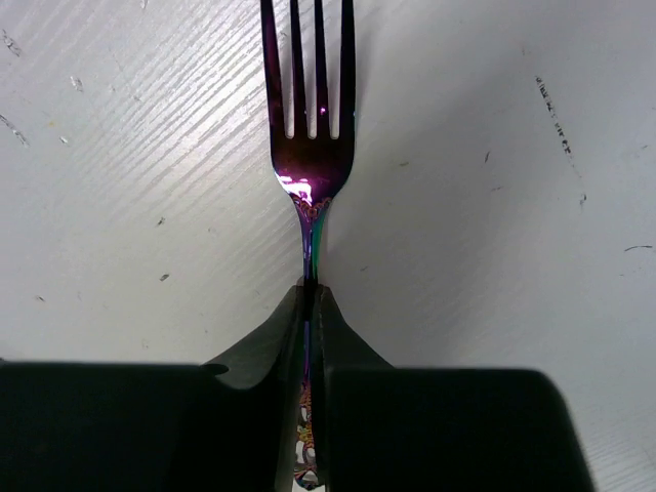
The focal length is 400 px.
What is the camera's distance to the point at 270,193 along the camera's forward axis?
13.4cm

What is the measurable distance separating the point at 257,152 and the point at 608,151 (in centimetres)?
11.1

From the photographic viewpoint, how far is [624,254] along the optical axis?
13.9 cm

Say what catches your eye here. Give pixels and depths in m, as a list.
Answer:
- iridescent purple fork (308, 154): 0.126 m

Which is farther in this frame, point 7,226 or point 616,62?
point 7,226

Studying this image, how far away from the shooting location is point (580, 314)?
149 millimetres

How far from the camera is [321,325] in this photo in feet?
0.339

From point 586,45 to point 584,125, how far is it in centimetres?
2.3

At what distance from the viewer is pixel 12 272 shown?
0.148 metres

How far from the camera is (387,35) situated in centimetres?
11.4

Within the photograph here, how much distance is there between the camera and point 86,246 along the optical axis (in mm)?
143

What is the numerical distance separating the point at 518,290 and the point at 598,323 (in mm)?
36

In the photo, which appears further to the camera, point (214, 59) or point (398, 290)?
point (398, 290)

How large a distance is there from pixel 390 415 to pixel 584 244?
137mm

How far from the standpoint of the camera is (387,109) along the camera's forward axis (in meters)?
0.122

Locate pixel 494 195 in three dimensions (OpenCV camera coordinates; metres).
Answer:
(0.055, -0.019, 0.132)

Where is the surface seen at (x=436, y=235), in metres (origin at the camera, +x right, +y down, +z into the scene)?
(0.037, -0.006, 0.138)
